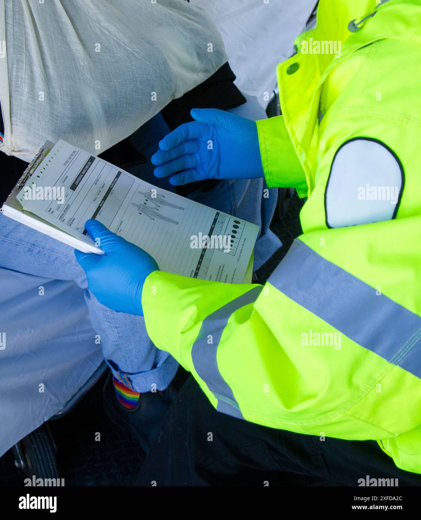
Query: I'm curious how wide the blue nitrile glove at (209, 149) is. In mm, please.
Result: 106 mm.
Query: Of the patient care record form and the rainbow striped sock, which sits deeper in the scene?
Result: The rainbow striped sock.
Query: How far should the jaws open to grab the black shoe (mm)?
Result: 104 mm.
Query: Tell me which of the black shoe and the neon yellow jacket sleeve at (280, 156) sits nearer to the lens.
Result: The neon yellow jacket sleeve.
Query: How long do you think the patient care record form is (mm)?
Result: 309 mm.
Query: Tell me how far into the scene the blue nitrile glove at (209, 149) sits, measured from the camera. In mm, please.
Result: 840 mm.
